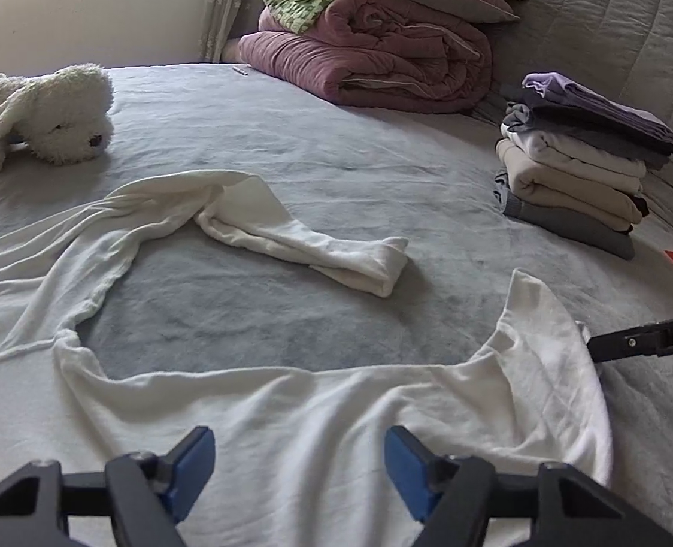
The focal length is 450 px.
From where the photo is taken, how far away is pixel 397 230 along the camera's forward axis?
416mm

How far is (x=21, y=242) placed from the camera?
11.18 inches

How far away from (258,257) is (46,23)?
7.765ft

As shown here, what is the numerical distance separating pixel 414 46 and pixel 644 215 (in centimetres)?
71.4

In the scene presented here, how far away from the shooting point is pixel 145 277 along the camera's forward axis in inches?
10.99

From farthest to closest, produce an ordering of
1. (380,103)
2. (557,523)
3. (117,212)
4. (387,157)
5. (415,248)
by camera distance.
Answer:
(380,103) → (387,157) → (415,248) → (117,212) → (557,523)

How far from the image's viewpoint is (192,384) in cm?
20.2

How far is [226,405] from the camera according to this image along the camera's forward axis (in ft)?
0.650

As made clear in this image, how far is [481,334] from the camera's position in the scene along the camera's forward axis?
0.295 m

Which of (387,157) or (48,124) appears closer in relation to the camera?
(48,124)

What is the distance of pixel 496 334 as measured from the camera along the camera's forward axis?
292 millimetres

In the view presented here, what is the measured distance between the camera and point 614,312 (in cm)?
36.9

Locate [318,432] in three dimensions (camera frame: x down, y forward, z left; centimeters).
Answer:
(7.1, 19.2, 0.7)

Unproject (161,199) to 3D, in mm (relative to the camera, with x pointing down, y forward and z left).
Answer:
(-64, 349, 143)

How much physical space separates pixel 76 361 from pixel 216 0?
2349 mm

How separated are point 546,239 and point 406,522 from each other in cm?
42.7

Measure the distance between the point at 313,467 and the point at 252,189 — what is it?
0.258 metres

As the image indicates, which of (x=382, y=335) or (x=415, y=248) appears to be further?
(x=415, y=248)

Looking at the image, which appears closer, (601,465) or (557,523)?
(557,523)

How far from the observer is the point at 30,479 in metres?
0.069

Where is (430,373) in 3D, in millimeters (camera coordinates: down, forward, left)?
(56, 248, -54)

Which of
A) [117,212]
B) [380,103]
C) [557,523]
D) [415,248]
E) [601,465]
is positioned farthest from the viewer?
[380,103]

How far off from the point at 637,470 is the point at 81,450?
303mm
